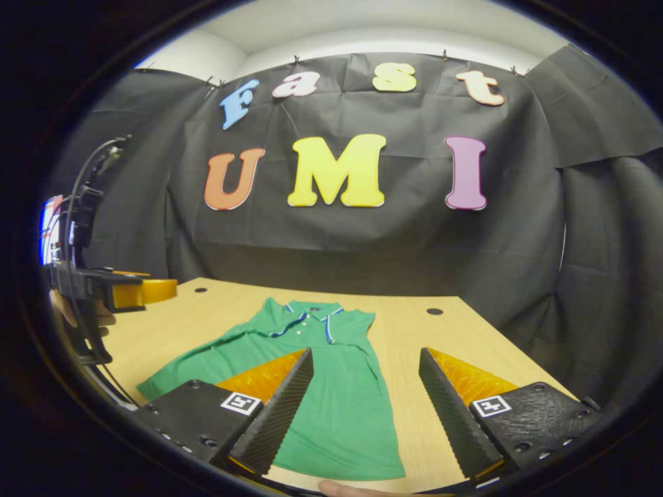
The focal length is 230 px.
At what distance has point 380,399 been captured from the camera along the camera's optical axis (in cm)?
27.3

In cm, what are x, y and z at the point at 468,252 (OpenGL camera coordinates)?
(47.3, -1.5, -66.2)

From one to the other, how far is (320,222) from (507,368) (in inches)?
28.77

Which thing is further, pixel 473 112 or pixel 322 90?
pixel 322 90

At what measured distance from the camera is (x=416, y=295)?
74.6 centimetres

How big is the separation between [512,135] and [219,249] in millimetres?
1336

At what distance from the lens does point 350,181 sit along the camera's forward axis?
0.747m

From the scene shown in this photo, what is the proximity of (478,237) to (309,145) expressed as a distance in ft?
2.423

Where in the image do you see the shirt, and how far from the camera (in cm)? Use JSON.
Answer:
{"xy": [333, 393], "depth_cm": 29.7}

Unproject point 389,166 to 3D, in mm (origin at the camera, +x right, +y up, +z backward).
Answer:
(196, 332, -715)

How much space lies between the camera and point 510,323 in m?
0.592

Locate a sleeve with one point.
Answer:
(180, 373)

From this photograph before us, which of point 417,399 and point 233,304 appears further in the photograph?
point 233,304

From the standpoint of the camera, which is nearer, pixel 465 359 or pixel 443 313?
pixel 465 359

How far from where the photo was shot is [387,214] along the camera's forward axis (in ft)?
2.349

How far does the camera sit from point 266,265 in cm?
82.2

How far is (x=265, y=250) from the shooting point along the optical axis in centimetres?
81.0

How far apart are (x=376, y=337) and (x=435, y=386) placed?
0.413m

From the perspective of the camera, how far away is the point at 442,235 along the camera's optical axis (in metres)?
0.677
